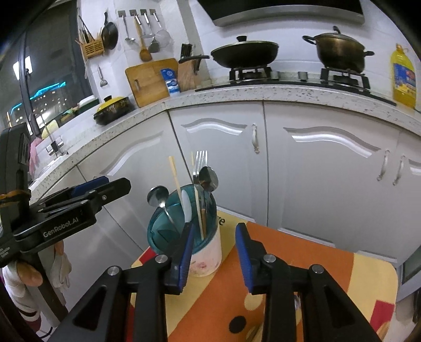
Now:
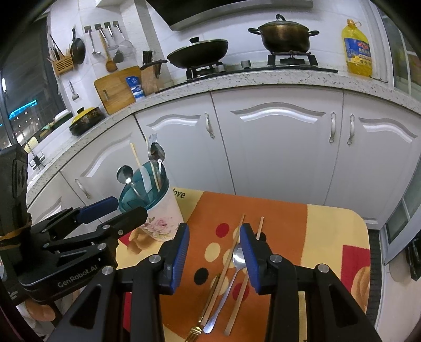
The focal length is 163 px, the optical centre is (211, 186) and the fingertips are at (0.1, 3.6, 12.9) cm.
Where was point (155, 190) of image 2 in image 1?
[196, 221]
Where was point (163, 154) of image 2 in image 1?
[216, 183]
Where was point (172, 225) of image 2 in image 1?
[211, 265]
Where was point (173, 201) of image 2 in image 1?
[217, 242]
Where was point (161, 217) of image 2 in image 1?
[203, 260]
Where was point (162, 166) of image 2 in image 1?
[211, 197]
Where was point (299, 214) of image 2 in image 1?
[345, 265]
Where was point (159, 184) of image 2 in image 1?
[203, 217]
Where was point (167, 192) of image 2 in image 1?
[215, 236]
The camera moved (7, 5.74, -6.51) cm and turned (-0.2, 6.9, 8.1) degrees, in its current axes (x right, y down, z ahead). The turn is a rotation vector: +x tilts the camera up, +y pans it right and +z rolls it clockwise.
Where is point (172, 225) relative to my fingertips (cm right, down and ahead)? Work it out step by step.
Same point in image 1: (211, 265)
Lens distortion: too large to triangulate
Depth by eye ≈ 32.5 cm
Right of the camera ≈ -8.2 cm
Down from the camera ≈ 8.1 cm
Offset = (right, down, depth) − fingertips = (-8.2, 8.1, 32.5) − (0.1, 3.6, 12.9) = (-8.3, 4.5, 19.6) cm
Would the fingertips close on that exact spot? no
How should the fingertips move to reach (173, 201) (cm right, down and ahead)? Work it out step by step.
Same point in image 1: (217, 242)
Lens distortion: small
Corrected for the turn = (217, 242) rotated by (0.2, -6.9, -8.1) degrees = (205, 241)
Disparity in y = 241 − 201 = 40 px
Pixels from centre = 241 − 186 = 55 px
Depth = (focal length × move down − pixels from centre × move ahead) / disparity = (163 × 5.74 − 55 × (-6.51)) / 40 = (935.62 − (-358.05)) / 40 = 1293.67 / 40 = 32.3 cm
Right of the camera ≈ -7.8 cm
Down from the camera ≈ 3.0 cm
Offset = (right, down, depth) − fingertips = (-7.8, 3.0, 32.3) − (0.1, 3.6, 12.9) = (-7.9, -0.6, 19.4) cm
Would the fingertips close on that exact spot? no
